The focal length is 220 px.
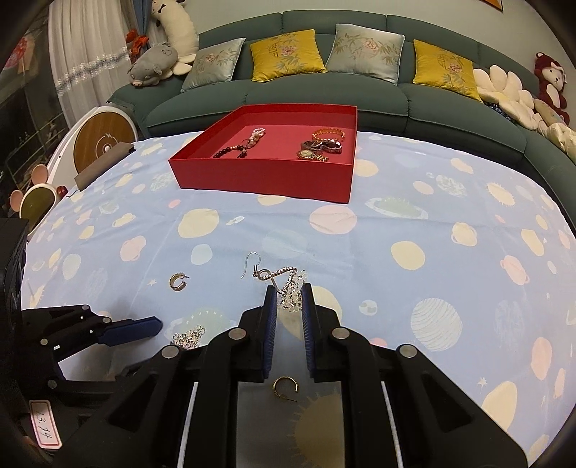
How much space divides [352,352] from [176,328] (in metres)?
0.150

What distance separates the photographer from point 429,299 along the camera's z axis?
15.0cm

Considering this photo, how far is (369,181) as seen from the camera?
264 millimetres

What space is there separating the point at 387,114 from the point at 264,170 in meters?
0.764

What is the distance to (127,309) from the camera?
0.166 m

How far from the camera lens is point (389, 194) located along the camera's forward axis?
243 millimetres

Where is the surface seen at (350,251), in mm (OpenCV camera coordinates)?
(56, 16, 193)

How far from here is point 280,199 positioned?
251 mm

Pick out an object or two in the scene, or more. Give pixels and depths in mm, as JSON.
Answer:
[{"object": "red tray", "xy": [266, 176], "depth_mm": 240}, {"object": "rhinestone dangle earring", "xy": [284, 279], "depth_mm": 180}, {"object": "blue planet-print cloth", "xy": [414, 230], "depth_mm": 201}, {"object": "watch", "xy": [306, 154], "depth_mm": 299}]

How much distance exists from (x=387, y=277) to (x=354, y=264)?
31mm

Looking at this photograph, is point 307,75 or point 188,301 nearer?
point 188,301

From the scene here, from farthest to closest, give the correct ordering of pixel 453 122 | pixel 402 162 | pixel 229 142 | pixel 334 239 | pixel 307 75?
pixel 307 75 > pixel 453 122 > pixel 229 142 > pixel 402 162 > pixel 334 239

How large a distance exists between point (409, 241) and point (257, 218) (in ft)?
0.516

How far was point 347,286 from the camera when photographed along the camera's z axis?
17.0 cm

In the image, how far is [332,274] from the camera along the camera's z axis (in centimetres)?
17.9

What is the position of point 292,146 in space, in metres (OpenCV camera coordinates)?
(0.006, -0.143, 0.347)

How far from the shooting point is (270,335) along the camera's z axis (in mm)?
84

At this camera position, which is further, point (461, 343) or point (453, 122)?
point (453, 122)
